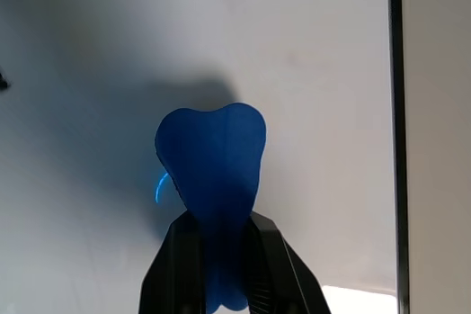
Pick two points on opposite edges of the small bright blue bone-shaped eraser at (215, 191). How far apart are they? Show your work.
True span ≈ 7.3 cm
Edge pixels: (208, 111), (227, 306)
Span in pixels = sqrt((227 - 208)^2 + (306 - 111)^2) = 196 px
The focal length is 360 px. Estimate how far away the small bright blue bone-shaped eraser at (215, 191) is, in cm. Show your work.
Distance from the camera = focal length * true span / span in pixels = 360 * 7.3 / 196 = 13.4 cm
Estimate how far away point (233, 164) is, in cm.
12.4
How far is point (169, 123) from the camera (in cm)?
12.0
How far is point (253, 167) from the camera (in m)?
0.125
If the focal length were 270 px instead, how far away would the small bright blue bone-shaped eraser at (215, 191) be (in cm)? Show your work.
Distance from the camera = focal length * true span / span in pixels = 270 * 7.3 / 196 = 10.1 cm
